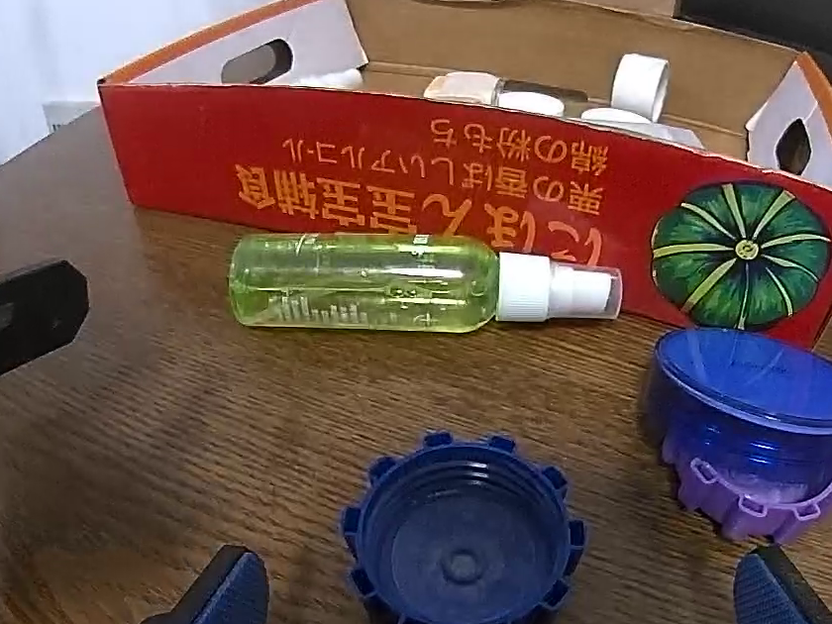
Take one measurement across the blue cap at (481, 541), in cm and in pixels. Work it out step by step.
Actual size: about 5.3 cm
Endpoints: (343, 532), (582, 548)
Apparent size = sqrt((582 - 343)^2 + (548 - 532)^2) = 240 px
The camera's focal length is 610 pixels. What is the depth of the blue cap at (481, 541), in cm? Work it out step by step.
Distance = focal length * actual size / apparent size = 610 * 5.3 / 240 = 13.5 cm
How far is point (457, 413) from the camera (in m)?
0.181
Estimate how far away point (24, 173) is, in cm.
30.9
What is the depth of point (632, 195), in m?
0.182
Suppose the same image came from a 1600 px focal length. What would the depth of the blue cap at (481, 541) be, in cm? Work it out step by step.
Distance = focal length * actual size / apparent size = 1600 * 5.3 / 240 = 35.3 cm
